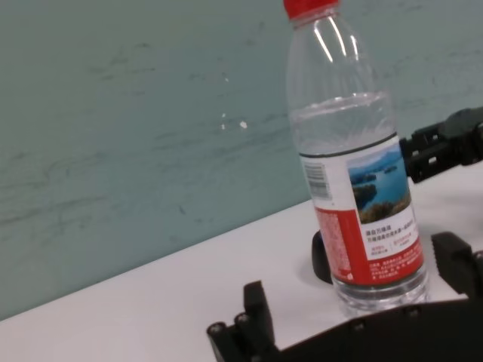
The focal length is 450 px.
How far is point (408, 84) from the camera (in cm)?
64.5
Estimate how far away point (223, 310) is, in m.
0.391
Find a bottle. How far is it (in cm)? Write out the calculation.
Location: (343, 126)
Opposite edges: (301, 162), (398, 141)
Size in pixels = √((398 - 301)² + (162 - 141)²) = 99 px
True size ≈ 5.9 cm
Distance from the camera = focal length · true size / size in pixels = 450 · 5.9 / 99 = 26.8 cm
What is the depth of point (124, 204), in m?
0.528
